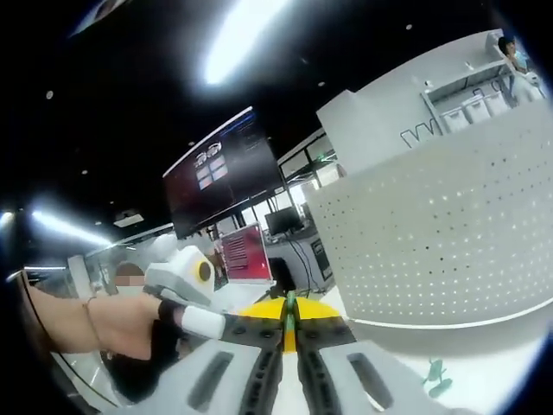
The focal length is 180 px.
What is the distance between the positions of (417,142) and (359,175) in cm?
249.5

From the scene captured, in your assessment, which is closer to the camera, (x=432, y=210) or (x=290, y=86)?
(x=432, y=210)

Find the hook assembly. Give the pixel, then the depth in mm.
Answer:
(290, 305), 103 mm

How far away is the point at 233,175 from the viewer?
0.631m

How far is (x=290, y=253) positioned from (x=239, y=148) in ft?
7.123

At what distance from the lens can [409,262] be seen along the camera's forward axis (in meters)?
0.274

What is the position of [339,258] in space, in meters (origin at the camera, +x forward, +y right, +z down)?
(0.405, 0.120, 0.108)

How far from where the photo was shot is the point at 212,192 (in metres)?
0.668

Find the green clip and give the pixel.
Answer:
[438, 377]

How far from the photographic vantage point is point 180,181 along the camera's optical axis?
0.728 m

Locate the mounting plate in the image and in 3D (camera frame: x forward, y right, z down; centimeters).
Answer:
(441, 233), at (21.9, 25.1, 3.5)

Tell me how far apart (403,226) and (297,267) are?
2448 mm

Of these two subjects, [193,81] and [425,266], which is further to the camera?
[193,81]

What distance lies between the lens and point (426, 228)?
0.784 feet

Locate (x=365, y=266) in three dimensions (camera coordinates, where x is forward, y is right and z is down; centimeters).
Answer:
(35.5, 16.6, 11.6)

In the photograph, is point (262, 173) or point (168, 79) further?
point (168, 79)

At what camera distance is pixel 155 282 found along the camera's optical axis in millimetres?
134

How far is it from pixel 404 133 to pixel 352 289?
256.7 centimetres

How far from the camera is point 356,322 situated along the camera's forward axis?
0.407 meters

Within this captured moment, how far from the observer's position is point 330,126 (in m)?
2.716
